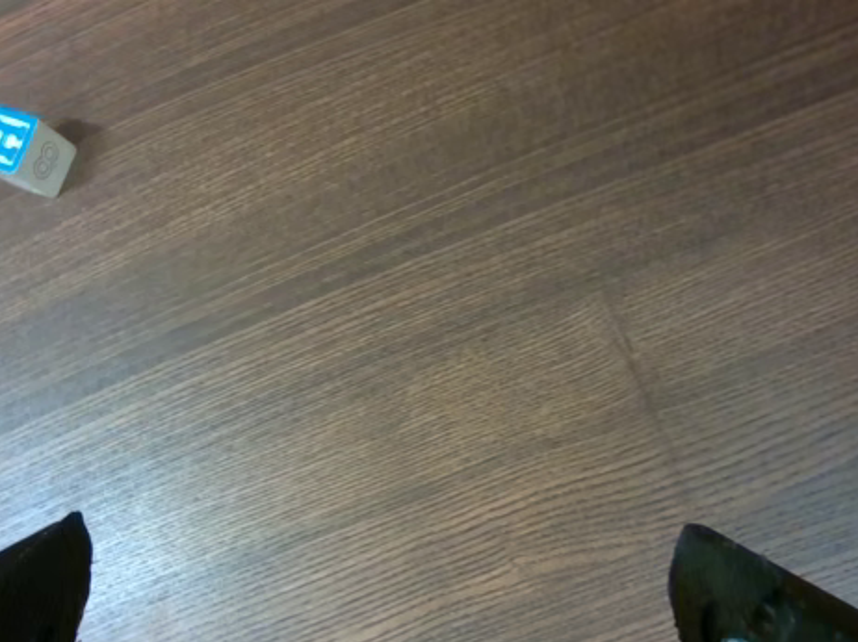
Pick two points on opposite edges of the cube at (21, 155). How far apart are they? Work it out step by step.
Real size ≈ 3.3 cm
Opposite edges: (9, 182), (37, 120)
Size in the image = sqrt((37 - 9)^2 + (182 - 120)^2) = 68 px
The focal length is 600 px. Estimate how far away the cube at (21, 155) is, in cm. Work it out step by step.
Distance = focal length * real size / size in the image = 600 * 3.3 / 68 = 29.1 cm
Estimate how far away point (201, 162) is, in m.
0.30
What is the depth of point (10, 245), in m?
0.31
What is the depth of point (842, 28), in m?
0.27
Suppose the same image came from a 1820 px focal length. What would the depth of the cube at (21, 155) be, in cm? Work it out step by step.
Distance = focal length * real size / size in the image = 1820 * 3.3 / 68 = 88.3 cm
